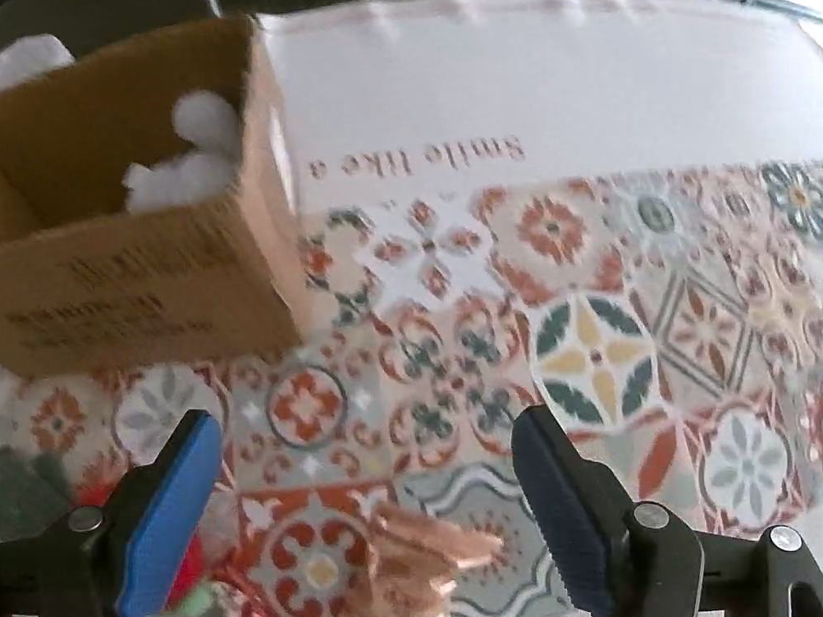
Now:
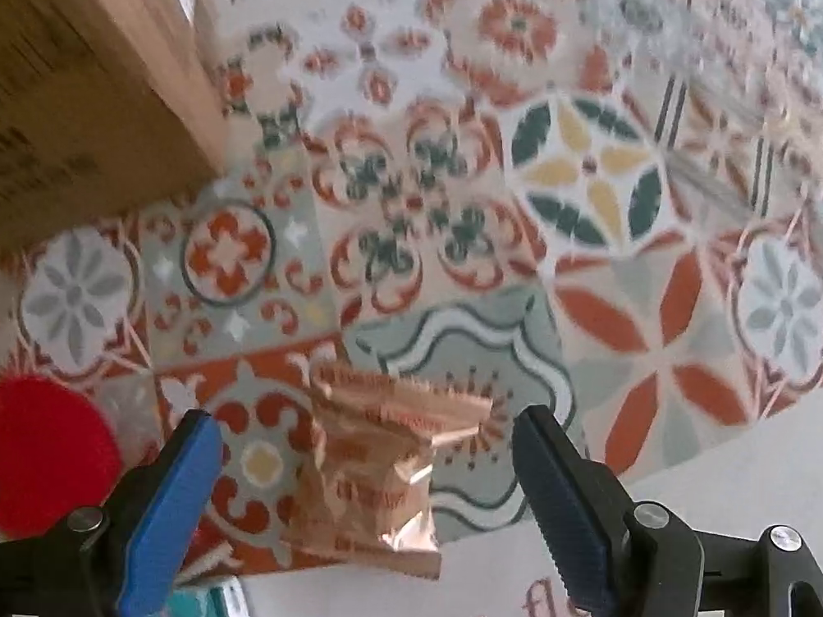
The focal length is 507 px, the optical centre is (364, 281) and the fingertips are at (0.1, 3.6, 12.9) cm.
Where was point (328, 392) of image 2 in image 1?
[384, 525]
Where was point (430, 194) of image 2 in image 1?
[470, 377]
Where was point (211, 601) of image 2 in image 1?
out of view
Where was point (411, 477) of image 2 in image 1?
[440, 588]
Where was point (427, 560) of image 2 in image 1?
out of view
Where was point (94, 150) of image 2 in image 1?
[214, 319]
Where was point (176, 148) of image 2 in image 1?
[276, 323]
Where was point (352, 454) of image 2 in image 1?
[397, 570]
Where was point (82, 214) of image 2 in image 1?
[180, 354]
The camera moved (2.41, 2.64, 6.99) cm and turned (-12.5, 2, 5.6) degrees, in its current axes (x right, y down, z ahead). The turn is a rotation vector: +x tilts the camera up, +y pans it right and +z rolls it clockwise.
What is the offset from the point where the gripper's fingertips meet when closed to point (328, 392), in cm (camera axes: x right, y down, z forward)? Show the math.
Same point in image 1: (384, 525)
Lens distortion: too large to triangulate
Depth by eye ≈ 18.4 cm
Right of the camera = (x − centre x) × depth / focal length = (328 − 364) × 18.4 / 507 = -1.3 cm
Down from the camera = (y − centre y) × depth / focal length = (392 − 281) × 18.4 / 507 = 4.0 cm
From the fingertips = (right, down, depth) − fingertips = (-1.3, 4.0, 18.4) − (0.1, 3.6, 12.9) = (-1.4, 0.4, 5.5) cm
Would the fingertips close on that exact spot? no
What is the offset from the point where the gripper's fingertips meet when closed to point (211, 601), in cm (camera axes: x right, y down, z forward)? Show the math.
Same point in image 1: out of view, so can't triangulate
Depth by eye ≈ 16.8 cm
Right of the camera ≈ -6.2 cm
Down from the camera ≈ 12.9 cm
From the fingertips = (right, down, depth) − fingertips = (-6.2, 12.9, 16.8) − (0.1, 3.6, 12.9) = (-6.3, 9.3, 3.9) cm
Would the fingertips close on that exact spot? no
